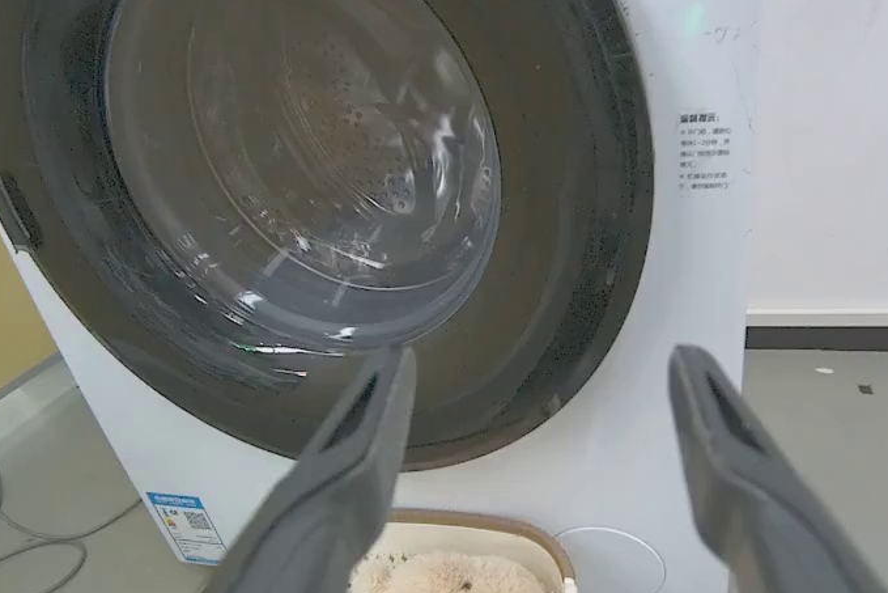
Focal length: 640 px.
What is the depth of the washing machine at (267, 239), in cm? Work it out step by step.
Physical size ≈ 53.3 cm
Endpoints: (1, 239), (746, 239)
Apparent size = 746 − 1 = 745 px
Depth = focal length × physical size / apparent size = 640 × 53.3 / 745 = 45.8 cm
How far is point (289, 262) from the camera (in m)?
0.561
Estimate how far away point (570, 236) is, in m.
0.406
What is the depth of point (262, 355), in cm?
53.1
